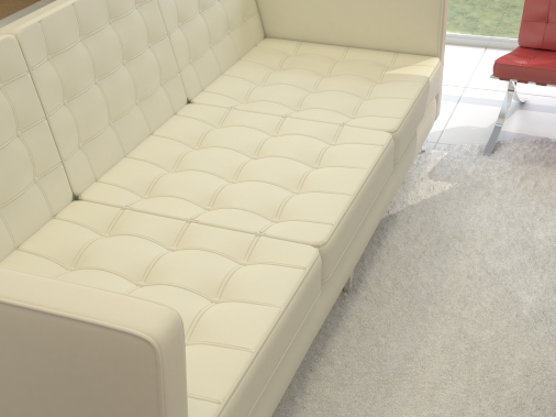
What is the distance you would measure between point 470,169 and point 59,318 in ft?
8.30

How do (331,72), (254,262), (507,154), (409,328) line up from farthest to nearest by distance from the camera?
(507,154), (331,72), (409,328), (254,262)

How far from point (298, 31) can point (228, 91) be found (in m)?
0.64

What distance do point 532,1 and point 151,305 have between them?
3.01 m

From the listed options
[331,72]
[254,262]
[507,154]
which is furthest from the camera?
[507,154]

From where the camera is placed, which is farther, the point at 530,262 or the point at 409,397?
the point at 530,262

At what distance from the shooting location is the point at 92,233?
2.56 m

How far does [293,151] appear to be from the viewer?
3.02 meters

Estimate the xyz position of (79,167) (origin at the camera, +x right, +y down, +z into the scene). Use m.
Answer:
(-0.57, -0.12, 2.74)

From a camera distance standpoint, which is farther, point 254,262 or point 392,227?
point 392,227

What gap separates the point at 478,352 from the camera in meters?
2.84

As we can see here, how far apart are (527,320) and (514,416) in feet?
1.49

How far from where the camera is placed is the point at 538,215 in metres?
3.58

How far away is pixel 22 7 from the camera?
6.11 m

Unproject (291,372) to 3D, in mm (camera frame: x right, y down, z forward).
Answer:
(32, 399, 2412)

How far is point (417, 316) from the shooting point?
2999 millimetres

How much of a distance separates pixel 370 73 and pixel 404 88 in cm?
20

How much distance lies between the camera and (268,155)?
301cm

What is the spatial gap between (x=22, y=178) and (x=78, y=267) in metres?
0.29

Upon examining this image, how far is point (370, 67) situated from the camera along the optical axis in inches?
146

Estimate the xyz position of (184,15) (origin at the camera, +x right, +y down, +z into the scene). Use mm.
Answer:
(-331, -679, 3394)

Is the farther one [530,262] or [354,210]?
[530,262]

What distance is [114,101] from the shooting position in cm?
293
